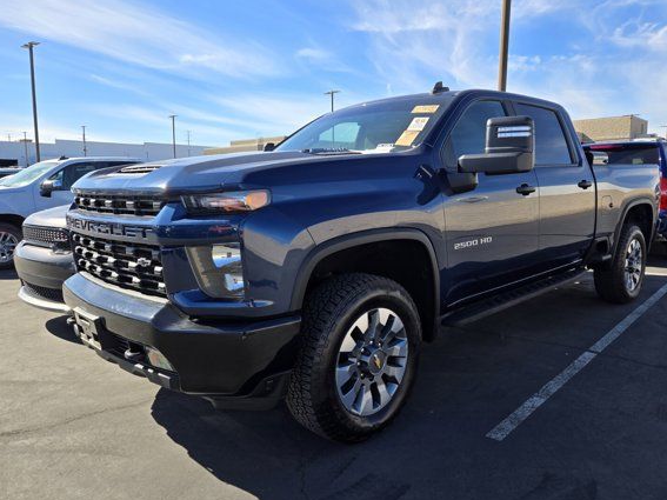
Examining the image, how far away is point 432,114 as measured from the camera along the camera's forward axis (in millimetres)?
3523

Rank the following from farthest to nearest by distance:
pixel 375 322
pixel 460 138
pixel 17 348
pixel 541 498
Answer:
1. pixel 17 348
2. pixel 460 138
3. pixel 375 322
4. pixel 541 498

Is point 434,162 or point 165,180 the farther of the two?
point 434,162

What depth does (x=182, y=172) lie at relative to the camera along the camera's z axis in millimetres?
2576

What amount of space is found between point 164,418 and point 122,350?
814 mm

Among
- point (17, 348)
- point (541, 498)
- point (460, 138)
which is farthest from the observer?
point (17, 348)

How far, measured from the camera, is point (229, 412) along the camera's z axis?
3.44 m

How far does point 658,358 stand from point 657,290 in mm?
2753

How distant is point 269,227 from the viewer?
95.2 inches

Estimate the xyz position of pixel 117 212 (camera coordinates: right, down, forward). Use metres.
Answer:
(-1.15, -0.20, 2.87)

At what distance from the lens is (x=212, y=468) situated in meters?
2.78

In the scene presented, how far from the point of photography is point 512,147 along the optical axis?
3.19 meters

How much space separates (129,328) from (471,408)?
208cm

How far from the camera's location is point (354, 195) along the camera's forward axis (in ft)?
9.12

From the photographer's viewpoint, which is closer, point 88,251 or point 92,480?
point 92,480

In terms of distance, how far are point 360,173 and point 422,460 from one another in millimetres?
1541

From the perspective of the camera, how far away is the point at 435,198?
319 centimetres

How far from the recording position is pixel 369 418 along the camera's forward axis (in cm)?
294

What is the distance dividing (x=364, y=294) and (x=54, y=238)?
330cm

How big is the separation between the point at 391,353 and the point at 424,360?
128 centimetres

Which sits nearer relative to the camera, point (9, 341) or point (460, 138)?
point (460, 138)

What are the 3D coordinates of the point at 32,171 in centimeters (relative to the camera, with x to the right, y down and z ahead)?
(-505, -133, 909)

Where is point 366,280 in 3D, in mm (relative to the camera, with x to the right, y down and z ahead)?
(177, 163, 2850)
